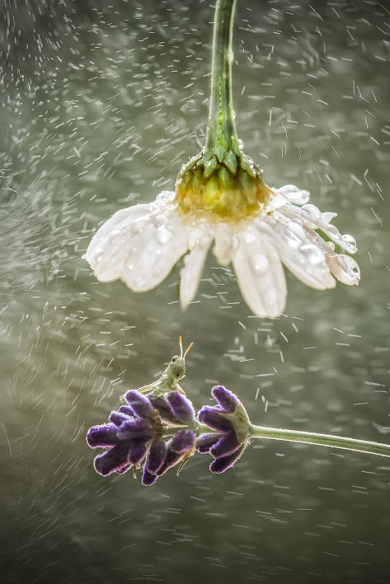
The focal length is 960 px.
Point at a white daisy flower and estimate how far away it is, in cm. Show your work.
Position in the image: (237, 244)
Edges: (89, 246), (354, 251)
Size in the image = √((354 − 89)² + (251 − 246)²) = 265 px
True size ≈ 3.8 cm
Depth = focal length × true size ÷ size in the image = 960 × 3.8 ÷ 265 = 13.8 cm
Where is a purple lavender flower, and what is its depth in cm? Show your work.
Position in the image: (144, 436)
Edges: (95, 458), (194, 415)
Size in the image = √((194 − 95)² + (458 − 415)²) = 108 px
True size ≈ 1.4 cm
Depth = focal length × true size ÷ size in the image = 960 × 1.4 ÷ 108 = 12.4 cm
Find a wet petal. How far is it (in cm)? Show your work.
Position in the image: (139, 245)
Edges: (96, 274), (180, 217)
Size in the image = √((180 − 96)² + (274 − 217)²) = 102 px
True size ≈ 1.5 cm
Depth = focal length × true size ÷ size in the image = 960 × 1.5 ÷ 102 = 14.1 cm
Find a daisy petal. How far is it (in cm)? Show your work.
Position in the image: (260, 274)
Edges: (246, 226), (272, 317)
Size in the image = √((272 − 246)² + (317 − 226)²) = 95 px
True size ≈ 1.3 cm
Depth = focal length × true size ÷ size in the image = 960 × 1.3 ÷ 95 = 13.1 cm
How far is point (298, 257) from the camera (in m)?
0.131
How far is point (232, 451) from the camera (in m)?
0.127
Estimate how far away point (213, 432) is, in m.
0.130
